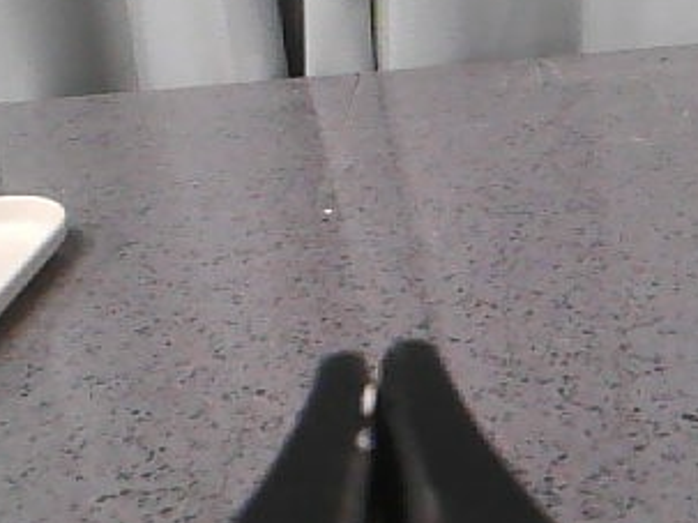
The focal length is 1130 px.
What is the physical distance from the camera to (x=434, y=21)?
635 millimetres

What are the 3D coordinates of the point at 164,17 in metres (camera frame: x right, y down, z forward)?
(-0.109, -0.144, 0.660)

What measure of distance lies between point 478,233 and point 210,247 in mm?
104

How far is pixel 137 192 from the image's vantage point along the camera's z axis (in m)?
0.510

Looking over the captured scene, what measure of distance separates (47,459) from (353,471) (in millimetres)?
252

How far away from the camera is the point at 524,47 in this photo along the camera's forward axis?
26.22 inches

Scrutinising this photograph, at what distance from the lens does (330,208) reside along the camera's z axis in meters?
0.468

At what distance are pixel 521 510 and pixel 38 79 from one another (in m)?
0.637

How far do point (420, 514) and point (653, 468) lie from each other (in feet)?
0.722

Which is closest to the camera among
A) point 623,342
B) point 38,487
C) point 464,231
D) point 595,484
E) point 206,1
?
point 595,484

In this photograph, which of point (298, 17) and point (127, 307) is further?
point (298, 17)

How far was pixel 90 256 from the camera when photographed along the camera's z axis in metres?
0.451

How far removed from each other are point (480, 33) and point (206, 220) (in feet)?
0.820

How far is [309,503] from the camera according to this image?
0.280 ft

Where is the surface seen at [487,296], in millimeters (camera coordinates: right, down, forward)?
(46, 11, 383)

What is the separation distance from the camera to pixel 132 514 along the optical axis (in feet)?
0.978

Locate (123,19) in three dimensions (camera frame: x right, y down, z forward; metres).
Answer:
(-0.138, -0.147, 0.684)

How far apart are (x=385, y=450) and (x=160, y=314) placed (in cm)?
31.2

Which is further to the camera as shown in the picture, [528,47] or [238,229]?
[528,47]

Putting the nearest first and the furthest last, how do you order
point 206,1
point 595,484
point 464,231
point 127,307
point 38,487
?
point 595,484
point 38,487
point 127,307
point 464,231
point 206,1

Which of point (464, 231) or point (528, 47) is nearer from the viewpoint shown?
point (464, 231)

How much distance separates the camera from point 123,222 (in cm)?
48.0

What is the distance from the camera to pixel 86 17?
0.684 meters
